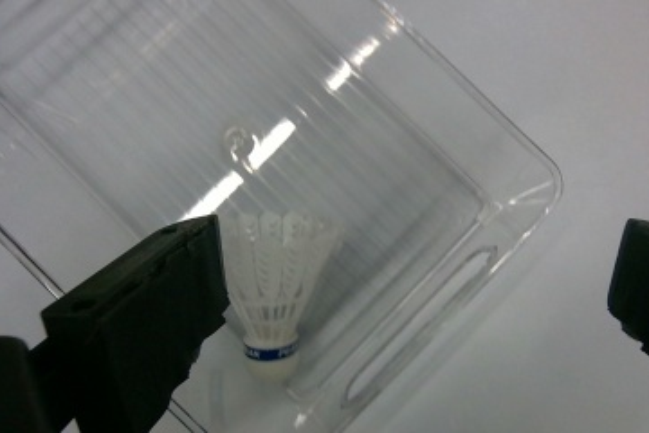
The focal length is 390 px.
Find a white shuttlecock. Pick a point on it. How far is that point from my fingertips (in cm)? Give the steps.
Where the fingertips would meet: pixel (413, 242), depth ≈ 11.4 cm
White shuttlecock: pixel (278, 248), depth ≈ 20.8 cm
Ahead = object depth − fingertip depth = 20.8 − 11.4 = 9.4 cm
Right of the fingertips ≈ -6.4 cm
Down from the fingertips ≈ 0.9 cm
Straight-line distance = √(ahead² + right² + down²) = √(9.4² + (-6.4)² + 0.9²) = 11.4 cm
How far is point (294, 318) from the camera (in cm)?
19.2
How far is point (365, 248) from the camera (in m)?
0.215
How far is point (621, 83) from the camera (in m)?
0.229
